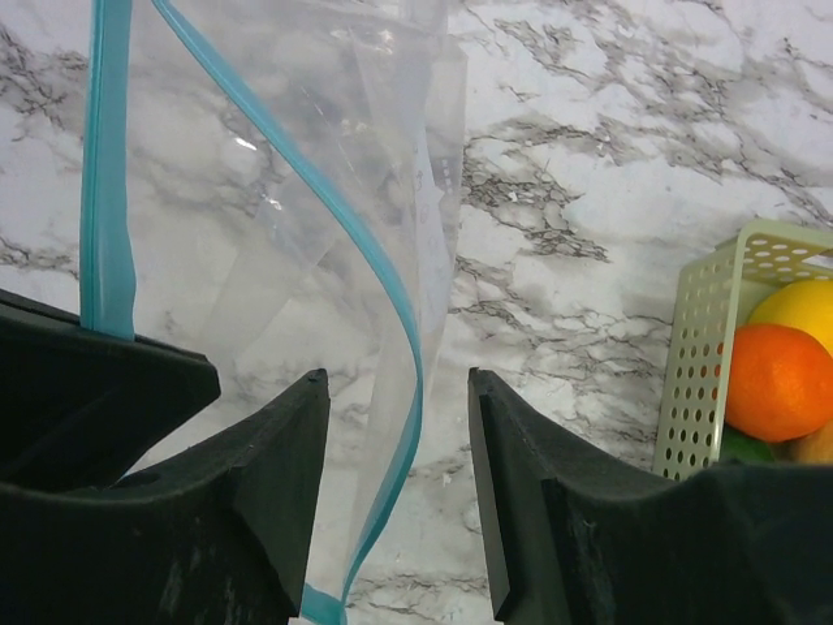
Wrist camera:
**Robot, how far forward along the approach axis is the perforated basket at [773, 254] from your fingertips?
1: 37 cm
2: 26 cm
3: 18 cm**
3

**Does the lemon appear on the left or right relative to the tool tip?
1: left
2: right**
2

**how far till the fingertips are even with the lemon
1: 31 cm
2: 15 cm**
2

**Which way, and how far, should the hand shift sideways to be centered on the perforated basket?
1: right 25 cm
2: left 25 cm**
1

